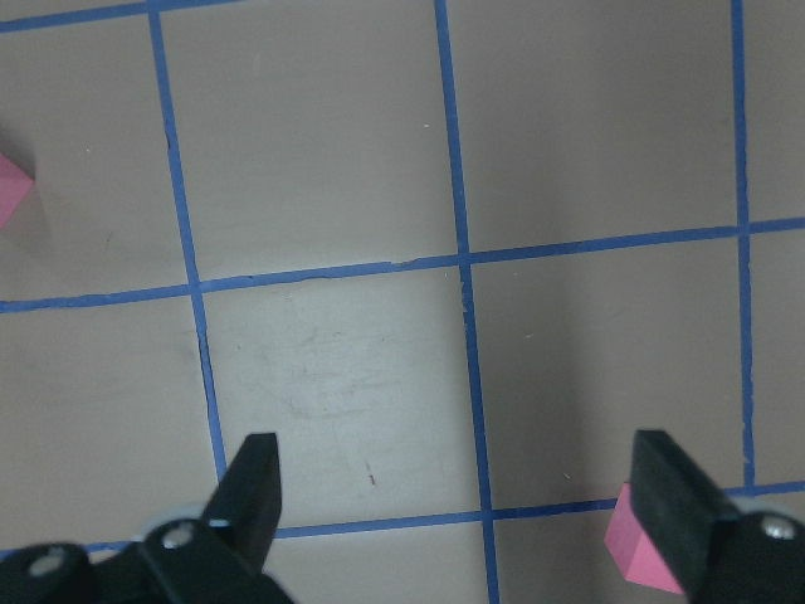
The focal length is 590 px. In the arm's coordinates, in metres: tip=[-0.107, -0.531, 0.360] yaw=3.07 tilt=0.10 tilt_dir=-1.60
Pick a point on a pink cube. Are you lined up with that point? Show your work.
Pink cube: pixel (634, 545)
Going straight down, the gripper lands at: (437, 298)
Error right in the picture: about 0.159 m
Error up in the picture: about -0.202 m
Picture right, in the arm's axes = (cos(yaw), sin(yaw)) = (cos(3.07), sin(3.07)) = (-0.997, 0.072)
Picture up, in the arm's axes = (-sin(yaw), cos(yaw)) = (-0.072, -0.997)
Move = error right * picture right + error up * picture up = 0.159 * (-0.997, 0.072) + (-0.202) * (-0.072, -0.997) = (-0.144, 0.213) m
Goal = tip + move = (-0.107, -0.531) + (-0.144, 0.213) = (-0.251, -0.318) m
Length of the move = sqrt((-0.144)^2 + 0.213^2) = 0.257 m
Lined up (within 0.02 m)? 0.257 >= 0.02, so no
